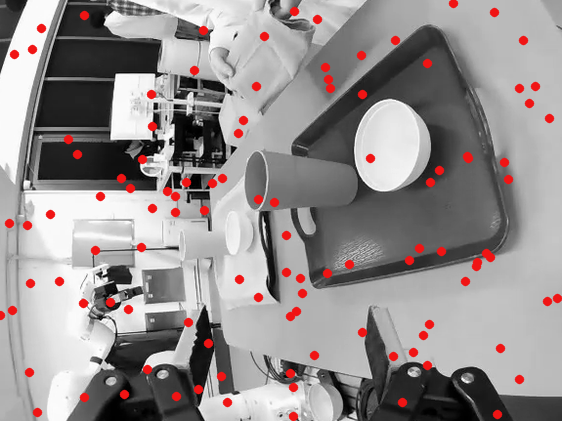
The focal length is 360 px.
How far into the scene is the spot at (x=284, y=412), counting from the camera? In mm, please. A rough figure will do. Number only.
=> 1022
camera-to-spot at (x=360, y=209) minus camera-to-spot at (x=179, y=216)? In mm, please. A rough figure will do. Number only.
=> -3479
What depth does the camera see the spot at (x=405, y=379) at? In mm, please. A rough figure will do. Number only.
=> 92
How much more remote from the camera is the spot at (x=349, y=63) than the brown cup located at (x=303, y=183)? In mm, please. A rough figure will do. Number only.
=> 107
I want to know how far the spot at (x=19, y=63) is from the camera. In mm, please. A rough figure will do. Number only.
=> 3257
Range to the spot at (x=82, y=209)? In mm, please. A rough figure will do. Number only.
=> 3674
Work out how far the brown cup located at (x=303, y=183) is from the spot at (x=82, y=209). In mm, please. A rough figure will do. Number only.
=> 3926
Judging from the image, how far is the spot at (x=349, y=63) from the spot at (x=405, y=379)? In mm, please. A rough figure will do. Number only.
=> 614
